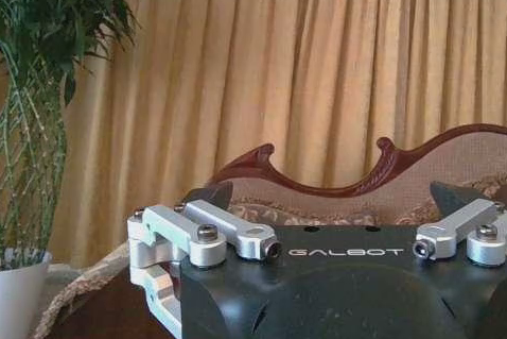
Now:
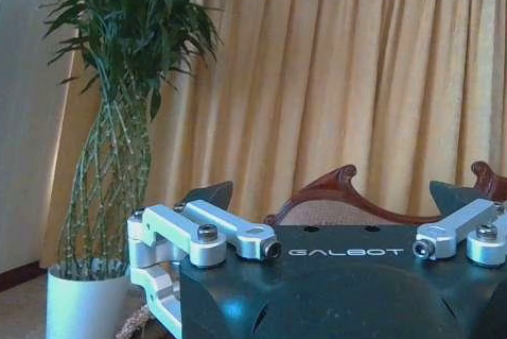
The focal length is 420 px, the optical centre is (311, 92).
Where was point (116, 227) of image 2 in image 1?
[30, 216]
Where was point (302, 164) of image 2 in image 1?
[223, 144]
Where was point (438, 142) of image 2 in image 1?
[350, 121]
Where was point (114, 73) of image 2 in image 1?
[22, 58]
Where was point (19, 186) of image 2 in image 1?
out of view
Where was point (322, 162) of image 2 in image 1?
[242, 141]
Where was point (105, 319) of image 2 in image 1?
[22, 307]
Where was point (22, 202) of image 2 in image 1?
out of view
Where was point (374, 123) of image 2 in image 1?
[292, 104]
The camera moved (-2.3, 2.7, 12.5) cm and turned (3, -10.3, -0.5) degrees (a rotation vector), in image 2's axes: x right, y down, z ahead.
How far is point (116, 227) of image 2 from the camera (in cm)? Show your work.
Same point in image 1: (30, 216)
Lens distortion: small
Without the rotation = (30, 216) rotated by (-3, 10.3, 0.5) degrees = (124, 225)
Disparity in x = 124 - 116 = 8 px, too small to triangulate
Depth ~ 184.9 cm
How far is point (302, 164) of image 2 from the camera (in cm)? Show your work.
Same point in image 1: (223, 144)
Lens distortion: small
Without the rotation = (223, 144) rotated by (-3, 10.3, 0.5) degrees = (299, 165)
Disparity in x = 299 - 302 = -3 px, too small to triangulate
Depth ~ 241.1 cm
